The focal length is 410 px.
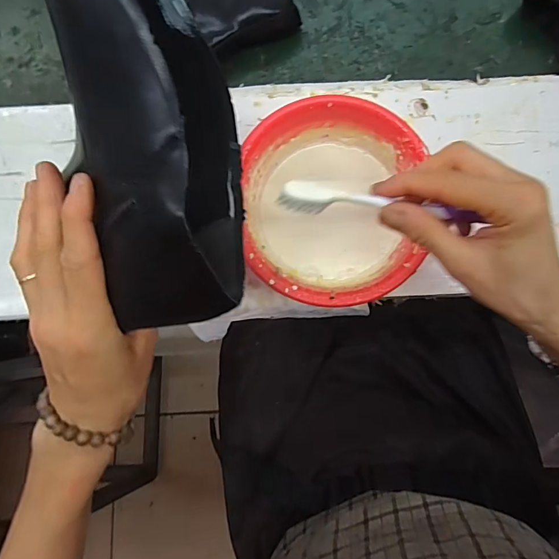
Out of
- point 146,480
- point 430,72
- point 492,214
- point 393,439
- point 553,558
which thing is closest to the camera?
point 492,214

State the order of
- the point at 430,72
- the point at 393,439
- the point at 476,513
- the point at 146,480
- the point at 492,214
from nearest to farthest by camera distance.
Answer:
the point at 492,214, the point at 476,513, the point at 393,439, the point at 430,72, the point at 146,480

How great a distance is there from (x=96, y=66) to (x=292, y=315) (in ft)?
1.02

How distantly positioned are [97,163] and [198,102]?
0.08 metres

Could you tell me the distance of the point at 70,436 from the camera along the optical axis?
28.7cm

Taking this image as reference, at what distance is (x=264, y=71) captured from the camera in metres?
0.48

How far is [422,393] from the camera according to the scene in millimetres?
444

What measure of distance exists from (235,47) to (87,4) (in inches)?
12.07

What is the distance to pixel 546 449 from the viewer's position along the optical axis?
521 millimetres

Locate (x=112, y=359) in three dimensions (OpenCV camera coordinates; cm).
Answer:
(-10.1, 4.5, 27.3)

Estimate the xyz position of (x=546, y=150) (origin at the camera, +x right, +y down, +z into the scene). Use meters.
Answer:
(0.299, -0.144, 0.418)

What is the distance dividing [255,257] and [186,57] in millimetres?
175

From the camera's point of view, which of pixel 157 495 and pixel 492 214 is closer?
pixel 492 214

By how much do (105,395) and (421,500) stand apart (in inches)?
9.04

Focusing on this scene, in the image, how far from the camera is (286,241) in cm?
43.0

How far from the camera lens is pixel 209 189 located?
0.27 metres

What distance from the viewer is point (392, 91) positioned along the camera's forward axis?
42.5 centimetres

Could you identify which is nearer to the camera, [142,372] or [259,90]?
[142,372]

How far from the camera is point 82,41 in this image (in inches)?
8.28

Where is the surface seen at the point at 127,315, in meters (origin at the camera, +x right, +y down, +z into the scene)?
(-0.091, 0.019, 0.267)

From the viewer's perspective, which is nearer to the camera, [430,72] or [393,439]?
[393,439]

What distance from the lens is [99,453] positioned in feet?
0.97

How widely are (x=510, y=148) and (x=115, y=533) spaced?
1285mm
